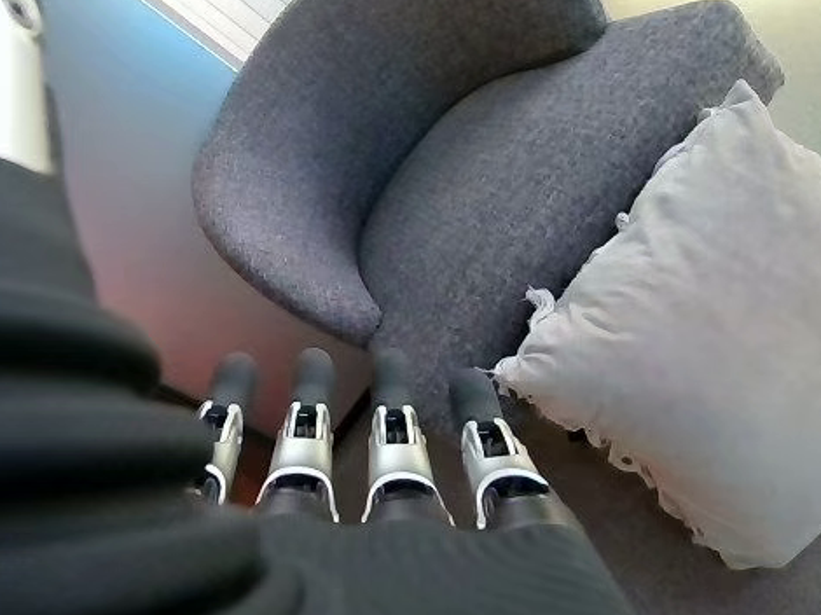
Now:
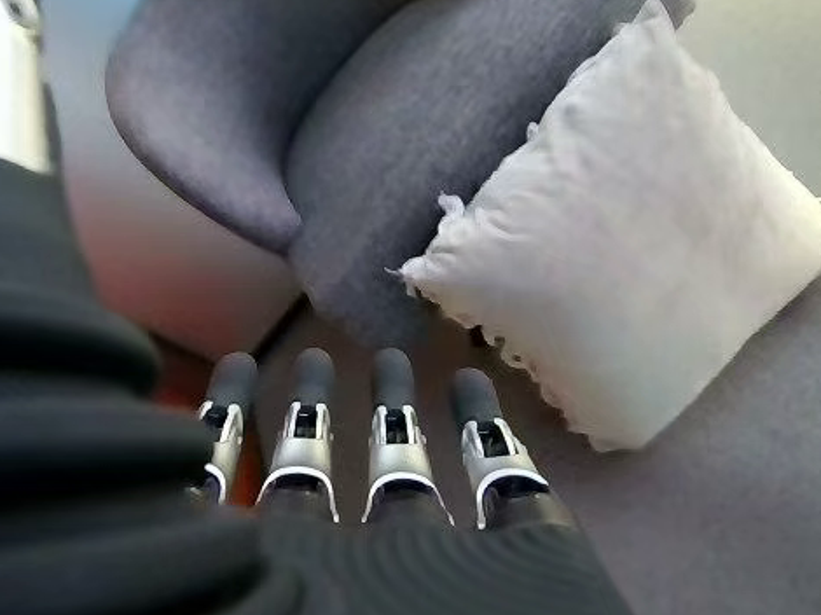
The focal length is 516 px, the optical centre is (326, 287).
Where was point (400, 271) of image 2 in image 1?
[492, 371]
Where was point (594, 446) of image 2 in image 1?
[727, 562]
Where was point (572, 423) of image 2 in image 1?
[697, 535]
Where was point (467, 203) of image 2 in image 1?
[558, 297]
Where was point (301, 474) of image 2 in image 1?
on the gripper
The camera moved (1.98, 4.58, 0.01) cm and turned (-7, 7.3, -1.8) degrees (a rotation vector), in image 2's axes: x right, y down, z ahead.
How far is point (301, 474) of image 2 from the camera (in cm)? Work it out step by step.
Match in image 1: it moves with the camera, so can't triangulate
Depth by eye ≈ 10.4 cm
